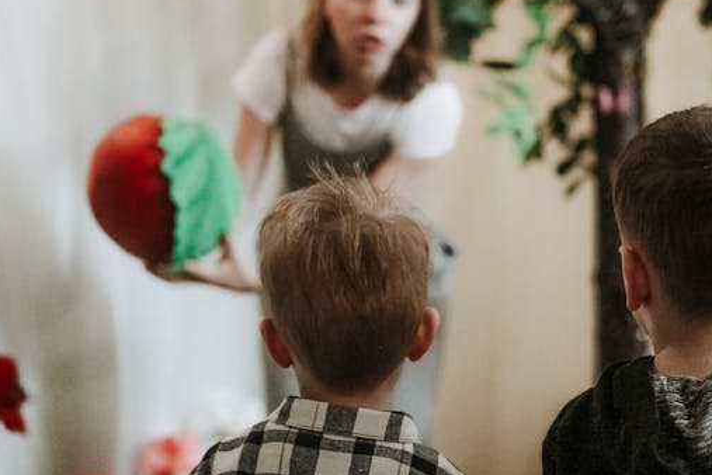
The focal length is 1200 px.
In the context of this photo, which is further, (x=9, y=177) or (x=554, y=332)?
(x=554, y=332)

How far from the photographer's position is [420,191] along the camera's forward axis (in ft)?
6.25

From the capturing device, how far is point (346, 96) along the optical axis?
1.86m

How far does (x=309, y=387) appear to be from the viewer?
1014 millimetres

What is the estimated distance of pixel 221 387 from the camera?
2.09m

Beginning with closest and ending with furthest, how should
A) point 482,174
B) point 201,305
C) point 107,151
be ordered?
1. point 107,151
2. point 201,305
3. point 482,174

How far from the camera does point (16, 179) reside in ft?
6.19

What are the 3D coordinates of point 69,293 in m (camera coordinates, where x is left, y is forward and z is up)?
(0.47, 1.95, -0.09)

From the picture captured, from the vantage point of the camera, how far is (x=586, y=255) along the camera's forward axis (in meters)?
2.67

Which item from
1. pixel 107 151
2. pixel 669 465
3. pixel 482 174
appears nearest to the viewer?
pixel 669 465

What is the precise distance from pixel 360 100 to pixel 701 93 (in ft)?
3.38

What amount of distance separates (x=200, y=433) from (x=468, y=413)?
75cm

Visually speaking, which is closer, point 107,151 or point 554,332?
point 107,151

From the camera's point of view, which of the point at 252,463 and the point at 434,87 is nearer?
the point at 252,463

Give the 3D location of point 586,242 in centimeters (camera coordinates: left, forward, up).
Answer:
(-52, 267, -1)

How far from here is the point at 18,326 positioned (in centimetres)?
189

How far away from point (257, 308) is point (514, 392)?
80cm

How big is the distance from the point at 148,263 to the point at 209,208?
0.13 meters

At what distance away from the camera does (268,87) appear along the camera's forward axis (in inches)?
75.0

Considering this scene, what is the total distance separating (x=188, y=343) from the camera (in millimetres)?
2084

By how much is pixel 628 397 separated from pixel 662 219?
0.14 meters

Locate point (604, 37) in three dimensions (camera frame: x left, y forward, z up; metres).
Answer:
(-0.38, 1.82, 0.30)

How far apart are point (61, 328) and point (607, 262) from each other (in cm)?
88
